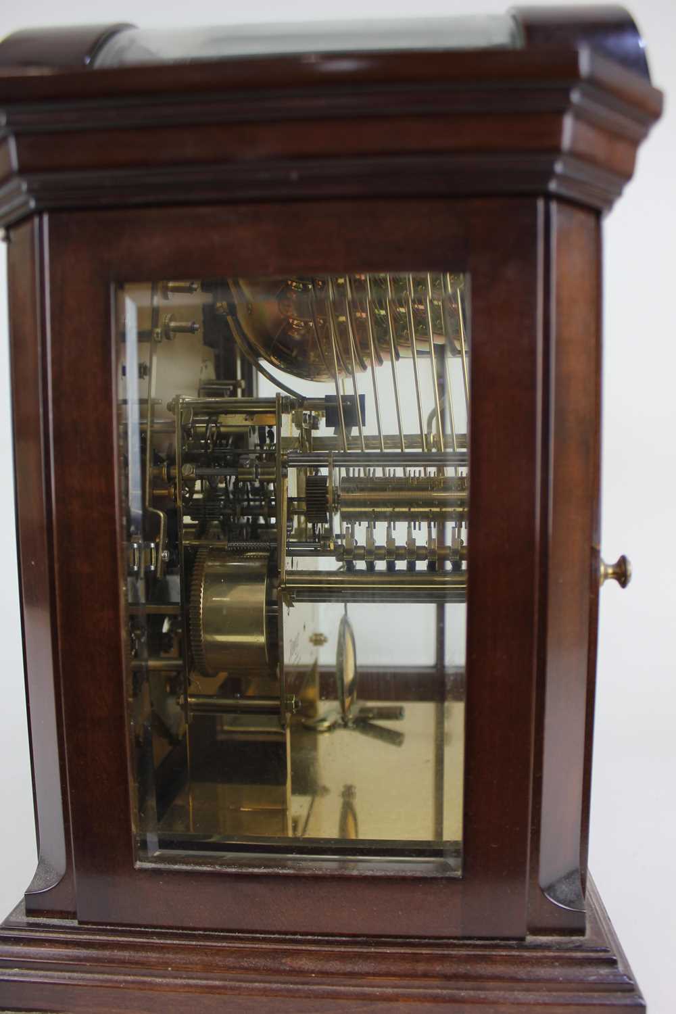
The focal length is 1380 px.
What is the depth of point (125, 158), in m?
0.371
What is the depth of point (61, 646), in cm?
40.3
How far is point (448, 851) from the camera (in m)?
0.407
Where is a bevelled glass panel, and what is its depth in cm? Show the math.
Pixel: (295, 564)
Opposite edges: (291, 280), (299, 852)
Apparent size = √((299 - 291)² + (852 - 280)²) = 572 px
Actual size ≈ 19.0 cm
Distance from the camera = focal length · actual size / apparent size = 1380 · 19.0 / 572 = 45.8 cm
